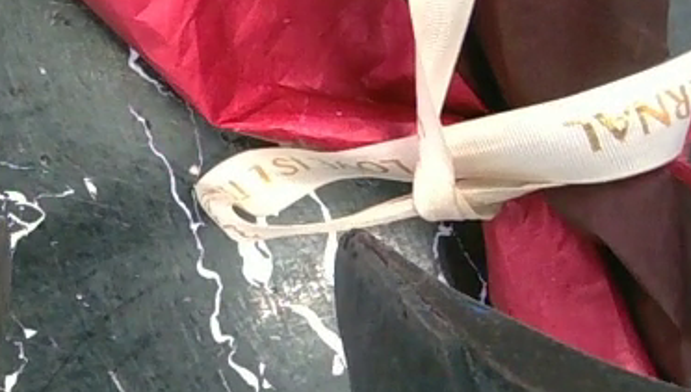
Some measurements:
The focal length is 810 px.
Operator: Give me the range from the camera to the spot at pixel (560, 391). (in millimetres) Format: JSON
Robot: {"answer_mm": 81}
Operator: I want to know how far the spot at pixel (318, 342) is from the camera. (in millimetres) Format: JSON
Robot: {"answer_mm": 297}
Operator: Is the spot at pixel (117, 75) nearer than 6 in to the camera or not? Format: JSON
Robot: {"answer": false}
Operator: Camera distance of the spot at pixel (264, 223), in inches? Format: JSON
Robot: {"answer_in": 11.3}
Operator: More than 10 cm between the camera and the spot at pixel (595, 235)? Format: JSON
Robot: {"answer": true}
